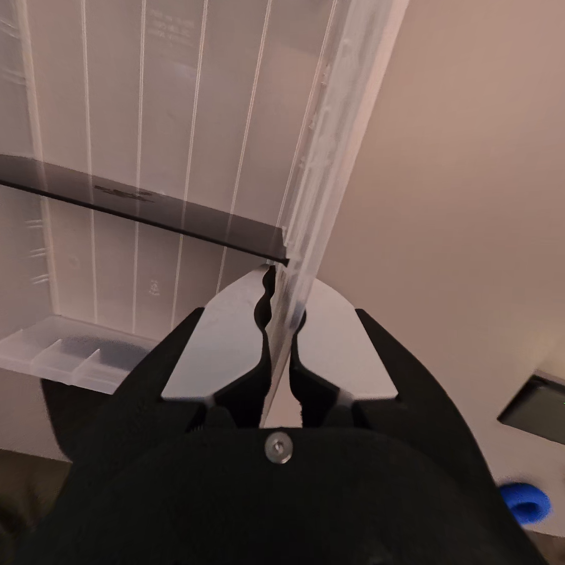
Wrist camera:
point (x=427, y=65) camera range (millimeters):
137
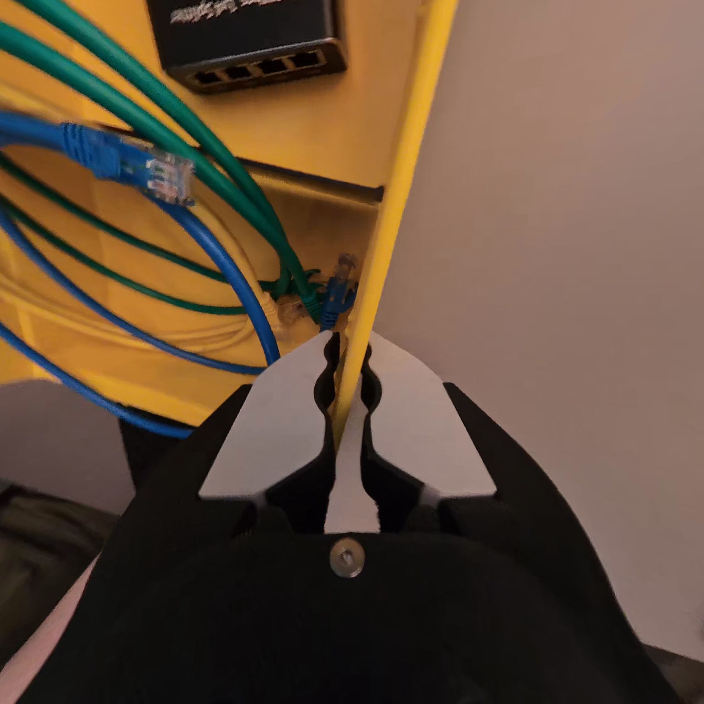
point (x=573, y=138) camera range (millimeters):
140
